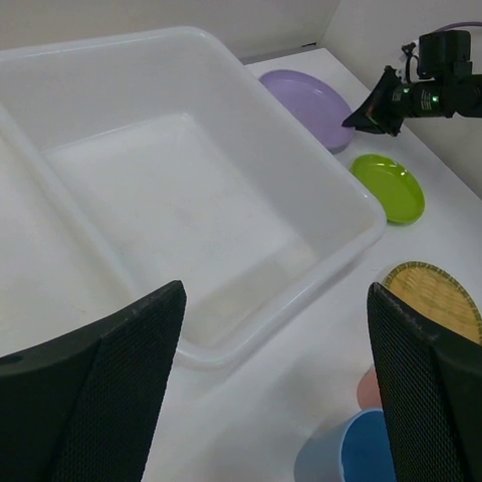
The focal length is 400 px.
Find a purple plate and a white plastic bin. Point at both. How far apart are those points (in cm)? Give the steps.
Purple plate: pixel (307, 97), depth ≈ 76.9 cm
White plastic bin: pixel (174, 165), depth ≈ 56.2 cm
Gap across the image ≈ 26.5 cm
Depth gap = 76.9 − 56.2 = 20.7 cm
Distance = √(gap across the image² + depth gap²) = √(26.5² + 20.7²) = 33.6 cm
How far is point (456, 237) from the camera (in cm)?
71.9
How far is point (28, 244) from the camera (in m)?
0.431
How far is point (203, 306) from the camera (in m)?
0.467
